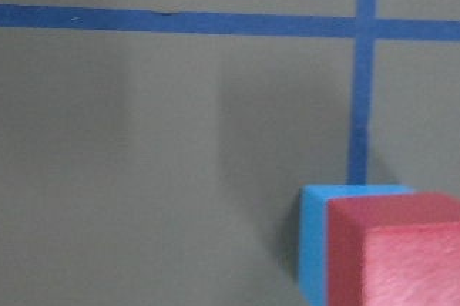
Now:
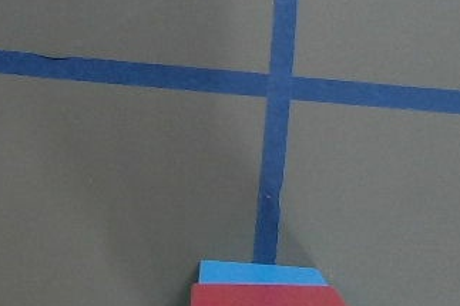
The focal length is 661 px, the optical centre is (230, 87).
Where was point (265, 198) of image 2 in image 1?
[356, 126]
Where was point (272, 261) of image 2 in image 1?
[363, 181]
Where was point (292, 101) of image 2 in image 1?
[376, 40]
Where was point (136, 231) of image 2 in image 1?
[247, 163]
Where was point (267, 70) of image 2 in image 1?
[353, 14]
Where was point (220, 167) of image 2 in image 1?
[316, 102]
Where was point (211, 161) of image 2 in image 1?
[309, 97]
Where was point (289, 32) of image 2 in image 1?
out of view
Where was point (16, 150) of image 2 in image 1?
[136, 98]
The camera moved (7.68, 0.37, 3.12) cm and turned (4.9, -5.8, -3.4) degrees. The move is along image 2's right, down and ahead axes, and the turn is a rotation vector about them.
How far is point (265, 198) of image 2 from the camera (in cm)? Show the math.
In image 1: (356, 126)
Lens distortion: small
Without the rotation = (356, 126) rotated by (-4.9, 5.8, 3.4) degrees = (424, 195)
Parallax in x = 424 - 265 = 159 px
Pixels from centre = 424 - 230 = 194 px
Depth = (focal length * move right - pixels from centre * move ahead) / parallax = (661 * 7.68 - 194 * 3.12) / 159 = (5076.48 - 605.28) / 159 = 4471.2 / 159 = 28.1 cm
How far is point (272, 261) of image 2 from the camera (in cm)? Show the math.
In image 1: (363, 181)
Lens distortion: small
Without the rotation = (363, 181) rotated by (-4.9, 5.8, 3.4) degrees = (429, 253)
Parallax in x = 429 - 272 = 157 px
Pixels from centre = 429 - 230 = 199 px
Depth = (focal length * move right - pixels from centre * move ahead) / parallax = (661 * 7.68 - 199 * 3.12) / 157 = (5076.48 - 620.88) / 157 = 4455.6 / 157 = 28.4 cm
